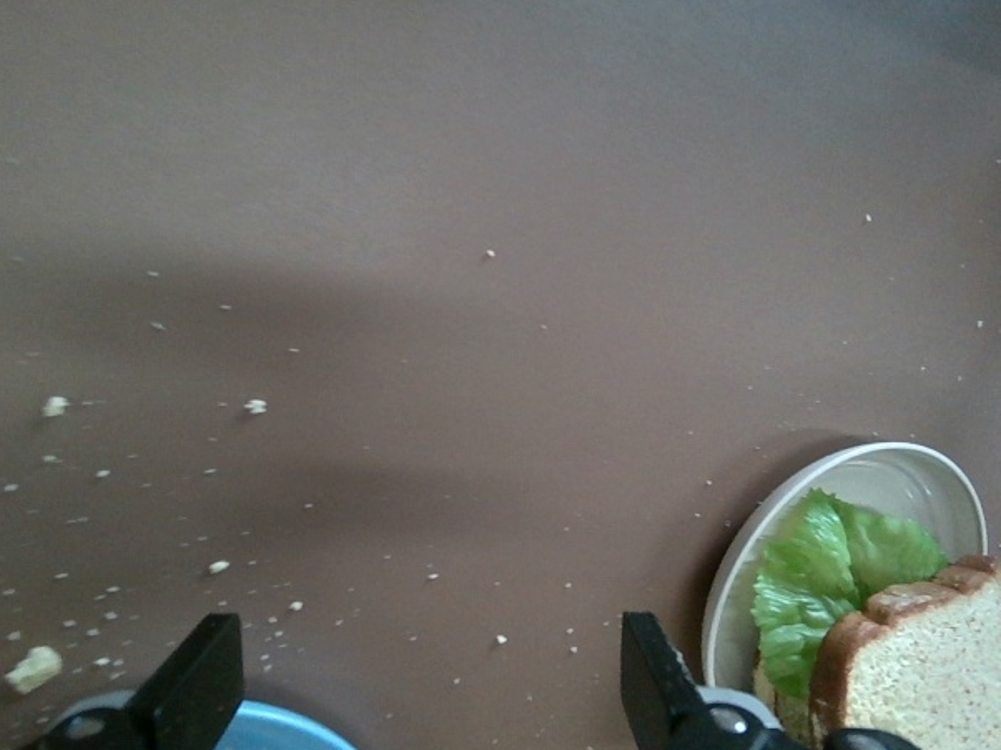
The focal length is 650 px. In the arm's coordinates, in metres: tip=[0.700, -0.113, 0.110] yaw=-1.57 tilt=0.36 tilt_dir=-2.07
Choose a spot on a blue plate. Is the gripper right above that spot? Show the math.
Blue plate: at (266, 740)
Spot straight below the gripper: (362, 464)
Gap right in the image ≈ -0.051 m
Gap up in the image ≈ -0.114 m
Image right, in the arm's axes = (cos(yaw), sin(yaw)) = (cos(-1.57), sin(-1.57)) = (0.001, -1.000)
Image up, in the arm's axes = (-sin(yaw), cos(yaw)) = (1.000, 0.001)
Move = gap right · image right + gap up · image up = -0.051 · (0.001, -1.000) + (-0.114) · (1.000, 0.001) = (-0.114, 0.051) m
Goal = tip + move = (0.700, -0.113) + (-0.114, 0.051) = (0.586, -0.062) m
Distance to move = √((-0.114)² + 0.051²) = 0.125 m
Lined up (within 0.02 m)? 0.125 ≥ 0.02, so no
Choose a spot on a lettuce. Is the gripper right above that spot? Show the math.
Lettuce: at (837, 551)
Spot straight below the gripper: (362, 464)
Gap right in the image ≈ 0.241 m
Gap up in the image ≈ -0.074 m
Image right, in the arm's axes = (cos(yaw), sin(yaw)) = (cos(-1.57), sin(-1.57)) = (0.001, -1.000)
Image up, in the arm's axes = (-sin(yaw), cos(yaw)) = (1.000, 0.001)
Move = gap right · image right + gap up · image up = 0.241 · (0.001, -1.000) + (-0.074) · (1.000, 0.001) = (-0.074, -0.241) m
Goal = tip + move = (0.700, -0.113) + (-0.074, -0.241) = (0.626, -0.354) m
Distance to move = √((-0.074)² + (-0.241)²) = 0.252 m
Lined up (within 0.02 m)? 0.252 ≥ 0.02, so no
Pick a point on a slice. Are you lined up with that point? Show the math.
Slice: at (907, 667)
Spot straight below the gripper: (362, 464)
Gap right in the image ≈ 0.238 m
Gap up in the image ≈ -0.110 m
Image right, in the arm's axes = (cos(yaw), sin(yaw)) = (cos(-1.57), sin(-1.57)) = (0.001, -1.000)
Image up, in the arm's axes = (-sin(yaw), cos(yaw)) = (1.000, 0.001)
Move = gap right · image right + gap up · image up = 0.238 · (0.001, -1.000) + (-0.110) · (1.000, 0.001) = (-0.110, -0.238) m
Goal = tip + move = (0.700, -0.113) + (-0.110, -0.238) = (0.590, -0.351) m
Distance to move = √((-0.110)² + (-0.238)²) = 0.262 m
Lined up (within 0.02 m)? 0.262 ≥ 0.02, so no
